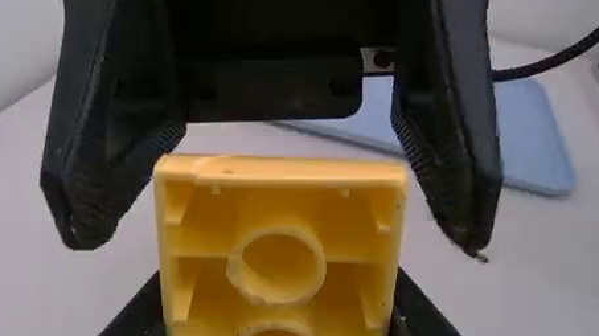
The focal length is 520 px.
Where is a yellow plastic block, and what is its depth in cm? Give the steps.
Location: (279, 249)
Edges: (161, 283), (393, 283)
Span in pixels = 393 - 161 = 232 px
True span ~ 3.2 cm
Distance = focal length * true span / span in pixels = 520 * 3.2 / 232 = 7.2 cm
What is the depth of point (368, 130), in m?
0.56
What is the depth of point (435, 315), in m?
0.07
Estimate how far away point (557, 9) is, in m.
0.84
